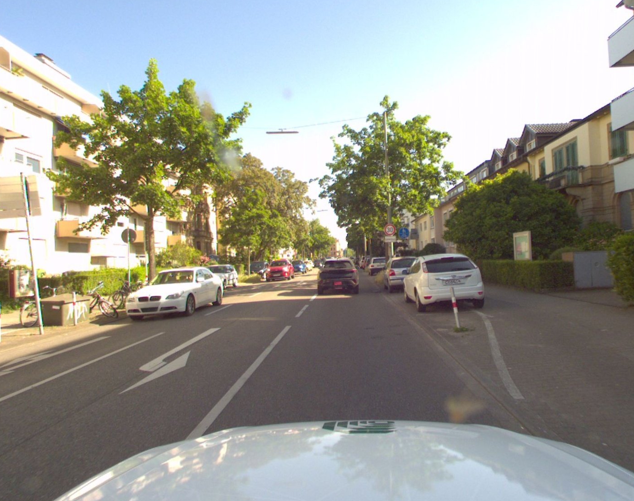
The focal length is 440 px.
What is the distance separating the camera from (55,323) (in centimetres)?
1312

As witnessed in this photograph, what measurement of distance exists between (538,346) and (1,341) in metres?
11.0

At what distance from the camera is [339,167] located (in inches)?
1067

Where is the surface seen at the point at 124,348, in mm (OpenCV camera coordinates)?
(-3574, 1831, 8647)

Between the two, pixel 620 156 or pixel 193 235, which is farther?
pixel 193 235

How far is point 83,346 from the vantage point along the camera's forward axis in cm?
937

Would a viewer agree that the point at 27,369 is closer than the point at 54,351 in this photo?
Yes

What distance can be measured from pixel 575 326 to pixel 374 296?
9463 millimetres

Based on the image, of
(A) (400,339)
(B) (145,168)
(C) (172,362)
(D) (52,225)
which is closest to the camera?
(C) (172,362)

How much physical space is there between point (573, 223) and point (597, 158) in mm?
4956

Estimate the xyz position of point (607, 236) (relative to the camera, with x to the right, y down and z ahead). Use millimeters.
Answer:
(11970, -563, 17104)

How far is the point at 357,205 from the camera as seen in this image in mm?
24668

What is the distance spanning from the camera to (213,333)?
9505mm

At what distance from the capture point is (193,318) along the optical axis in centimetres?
1282

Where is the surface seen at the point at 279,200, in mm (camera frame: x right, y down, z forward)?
(-4422, -6238, 55955)

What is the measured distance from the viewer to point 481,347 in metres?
6.66

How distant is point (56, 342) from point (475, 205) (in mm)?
17516

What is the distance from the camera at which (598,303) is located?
32.5 feet

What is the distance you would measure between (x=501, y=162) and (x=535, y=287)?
2789cm

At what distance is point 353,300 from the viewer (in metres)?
15.7

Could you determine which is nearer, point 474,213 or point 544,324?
point 544,324

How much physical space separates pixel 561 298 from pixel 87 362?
36.5ft

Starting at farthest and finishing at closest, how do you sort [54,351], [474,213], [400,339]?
[474,213], [54,351], [400,339]
